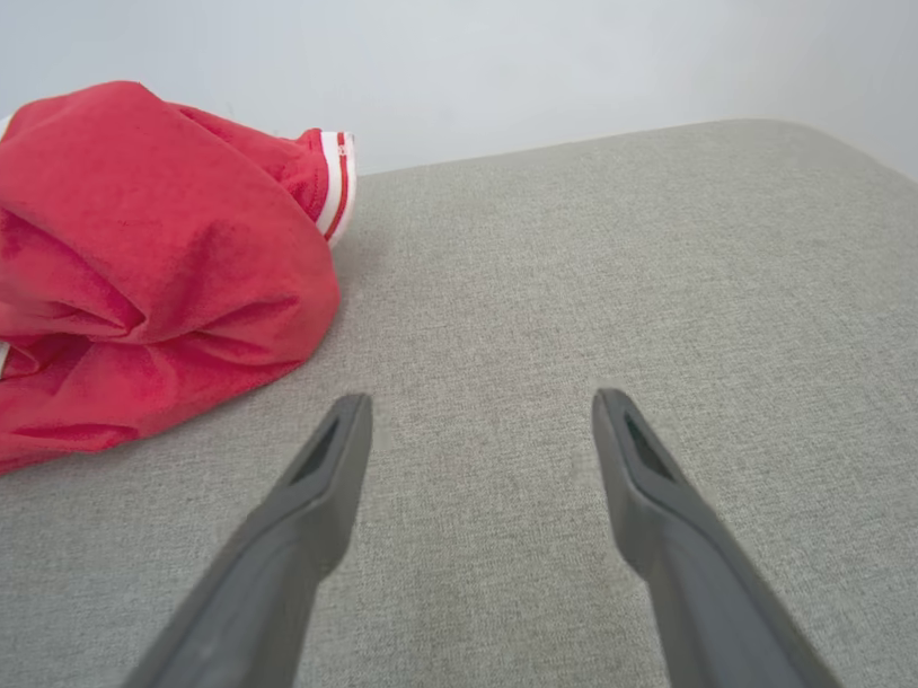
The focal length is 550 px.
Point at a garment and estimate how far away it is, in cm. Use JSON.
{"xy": [115, 282], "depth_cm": 19.3}
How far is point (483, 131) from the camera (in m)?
0.61
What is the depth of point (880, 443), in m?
0.21
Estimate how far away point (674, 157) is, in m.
0.41
